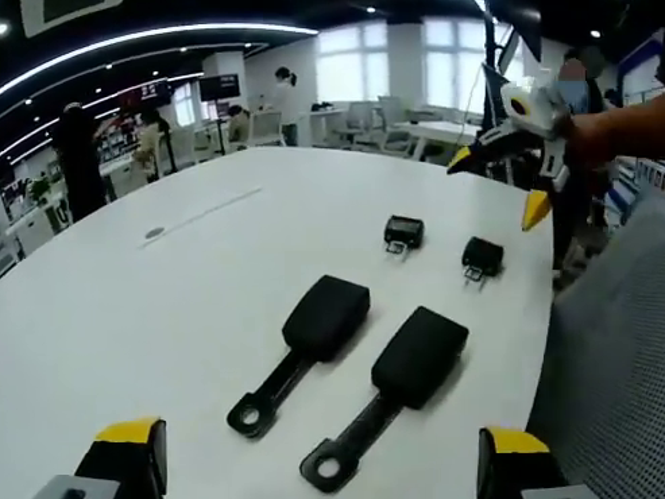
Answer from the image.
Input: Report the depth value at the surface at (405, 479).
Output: 5.6 inches.
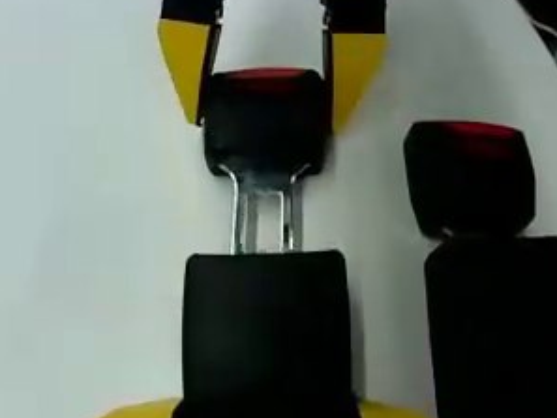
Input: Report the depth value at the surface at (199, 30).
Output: 5.8 inches.
